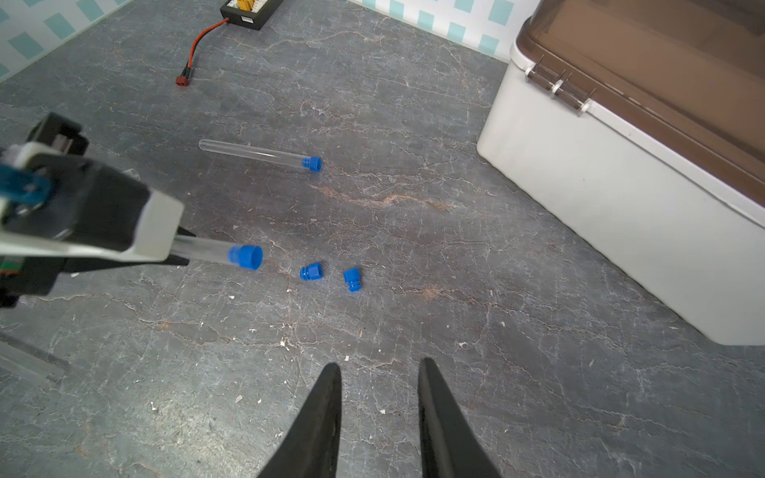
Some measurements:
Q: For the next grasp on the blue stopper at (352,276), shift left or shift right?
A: Pretty sure it's left.
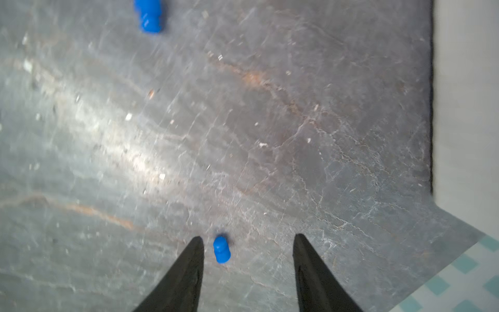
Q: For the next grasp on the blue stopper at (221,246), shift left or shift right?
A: Pretty sure it's left.
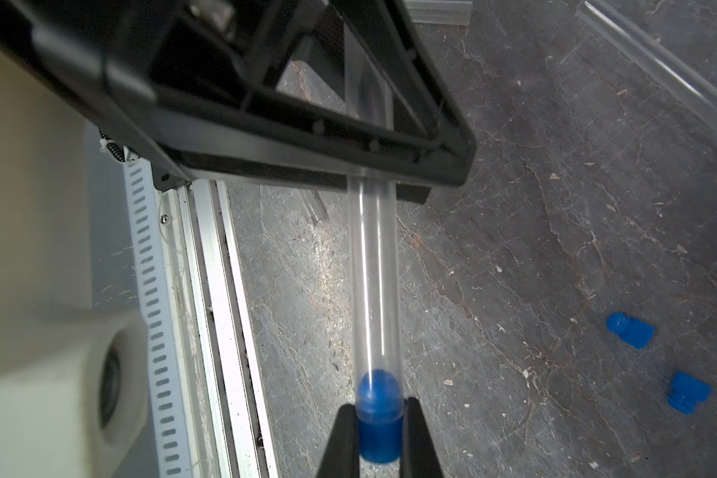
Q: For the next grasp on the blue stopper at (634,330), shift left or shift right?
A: Pretty sure it's right.
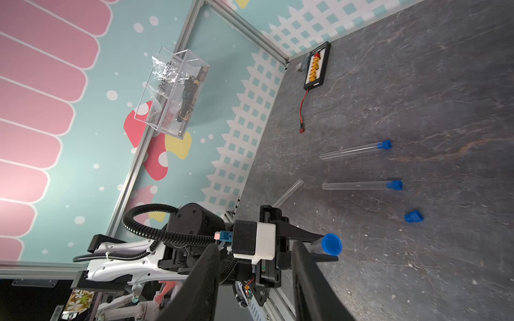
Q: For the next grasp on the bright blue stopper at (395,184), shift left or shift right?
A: Pretty sure it's right.
